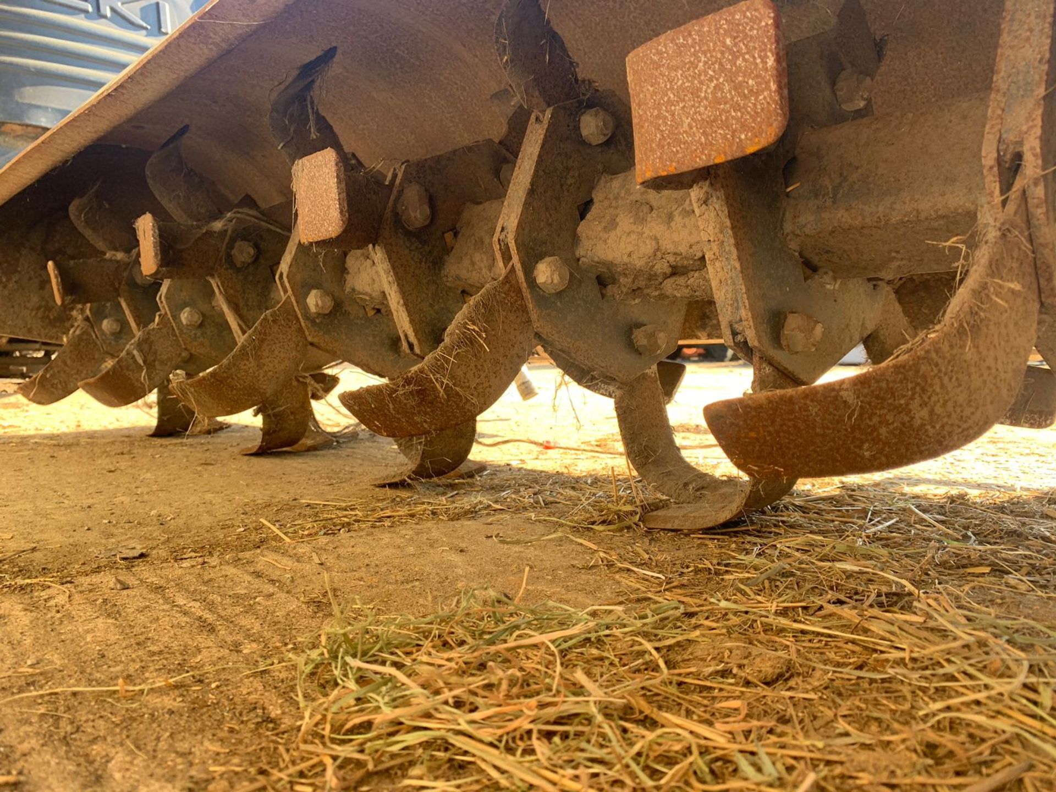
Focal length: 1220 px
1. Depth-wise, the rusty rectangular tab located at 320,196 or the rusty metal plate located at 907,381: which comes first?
The rusty metal plate is closest.
